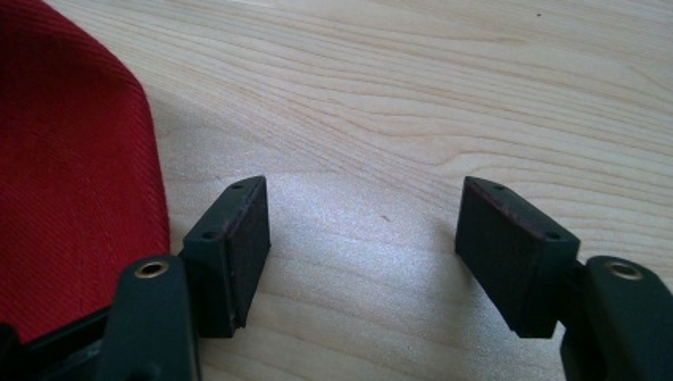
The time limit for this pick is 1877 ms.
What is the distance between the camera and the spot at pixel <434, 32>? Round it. About 16 centimeters.
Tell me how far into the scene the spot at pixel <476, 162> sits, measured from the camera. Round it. About 13 centimeters.
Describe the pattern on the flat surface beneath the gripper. It has pale, flowing wood-grain lines.
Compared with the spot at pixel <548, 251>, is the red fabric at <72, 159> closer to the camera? No.
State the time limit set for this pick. 1877 ms
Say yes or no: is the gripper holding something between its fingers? No, nothing.
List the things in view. A piece of red fabric and a dark two-fingered gripper are in view over a light wood-grain surface.
